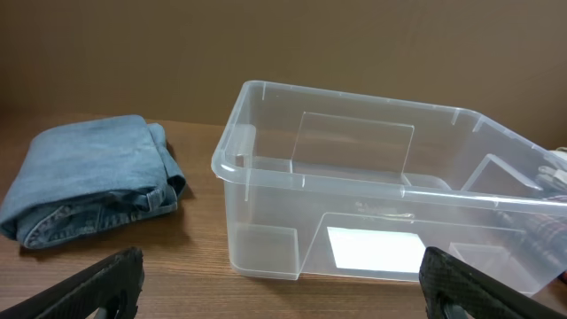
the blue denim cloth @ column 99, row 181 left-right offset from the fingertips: 0.189 m left
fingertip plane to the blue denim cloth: 0.182 m
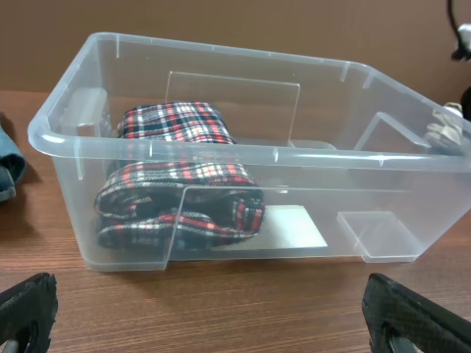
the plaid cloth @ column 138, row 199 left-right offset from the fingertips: 0.051 m left
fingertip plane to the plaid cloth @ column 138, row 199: 0.122 m
